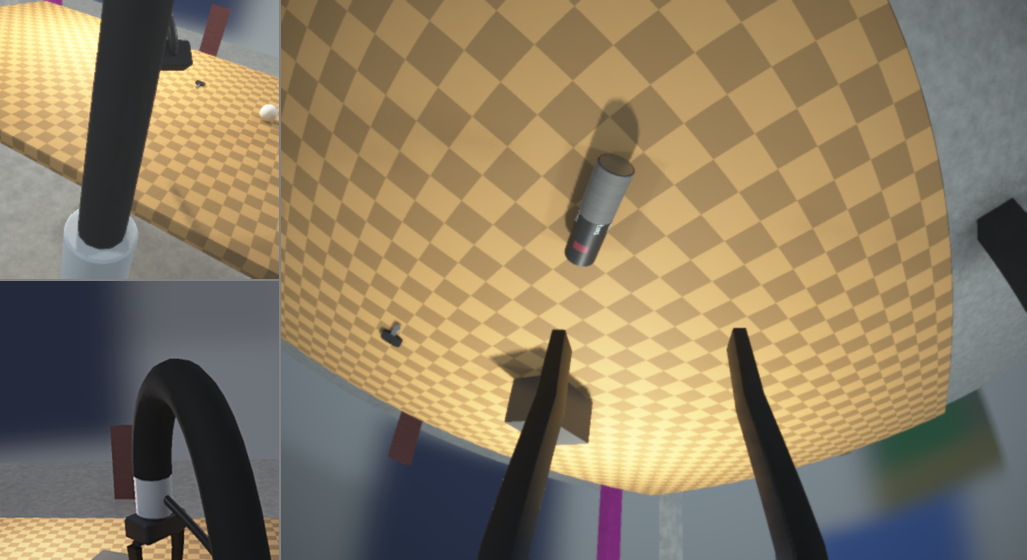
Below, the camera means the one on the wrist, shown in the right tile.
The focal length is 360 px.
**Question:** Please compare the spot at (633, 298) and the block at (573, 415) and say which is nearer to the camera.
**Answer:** spot at (633, 298)

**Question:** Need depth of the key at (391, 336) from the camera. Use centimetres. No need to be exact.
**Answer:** 32

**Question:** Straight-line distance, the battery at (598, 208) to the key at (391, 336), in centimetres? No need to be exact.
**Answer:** 31

